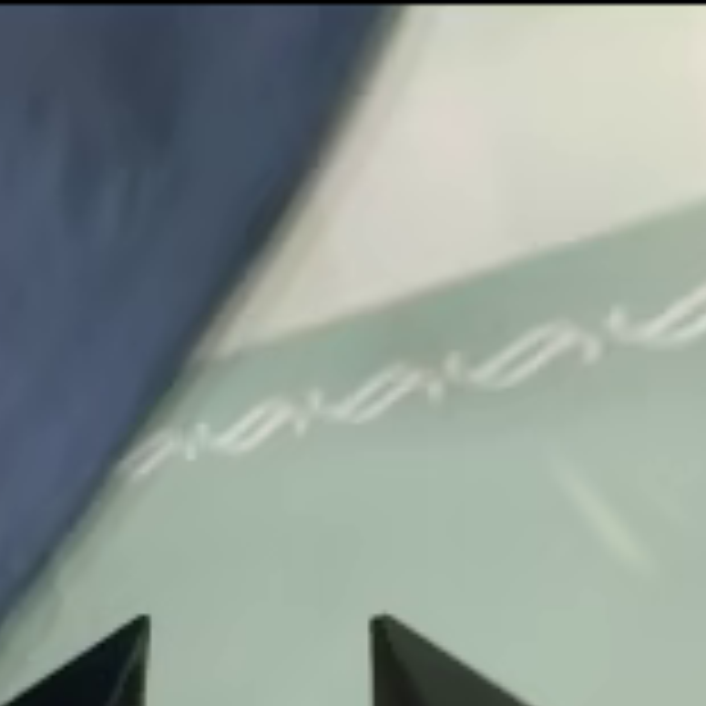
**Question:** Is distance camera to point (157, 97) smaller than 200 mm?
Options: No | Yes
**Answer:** No

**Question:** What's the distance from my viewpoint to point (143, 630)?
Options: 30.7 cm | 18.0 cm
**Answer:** 18.0 cm

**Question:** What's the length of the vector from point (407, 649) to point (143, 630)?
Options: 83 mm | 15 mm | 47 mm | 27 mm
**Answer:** 47 mm

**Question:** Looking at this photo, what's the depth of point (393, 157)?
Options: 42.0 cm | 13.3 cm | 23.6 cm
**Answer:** 23.6 cm

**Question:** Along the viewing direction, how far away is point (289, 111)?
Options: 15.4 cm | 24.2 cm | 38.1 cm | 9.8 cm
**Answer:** 24.2 cm

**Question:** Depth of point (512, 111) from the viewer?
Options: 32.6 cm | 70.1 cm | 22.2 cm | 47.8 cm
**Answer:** 22.2 cm

